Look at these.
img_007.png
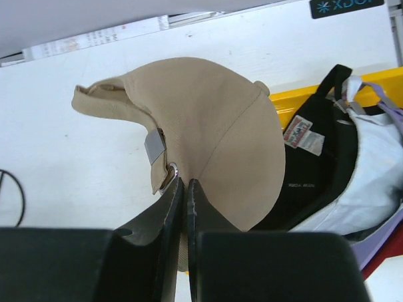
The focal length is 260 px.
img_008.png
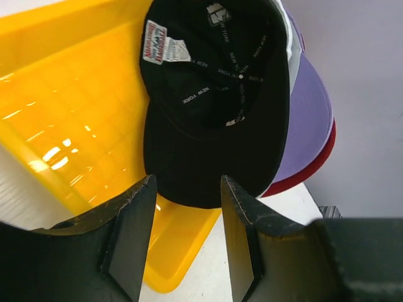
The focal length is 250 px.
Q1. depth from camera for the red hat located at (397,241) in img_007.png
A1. 10.3 inches

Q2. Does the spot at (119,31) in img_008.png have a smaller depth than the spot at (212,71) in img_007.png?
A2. no

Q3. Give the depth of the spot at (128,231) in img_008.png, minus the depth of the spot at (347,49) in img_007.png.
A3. -13.3 inches

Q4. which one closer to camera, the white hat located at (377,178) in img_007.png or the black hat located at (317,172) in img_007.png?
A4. the white hat

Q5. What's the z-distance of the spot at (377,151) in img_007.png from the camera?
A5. 10.8 inches

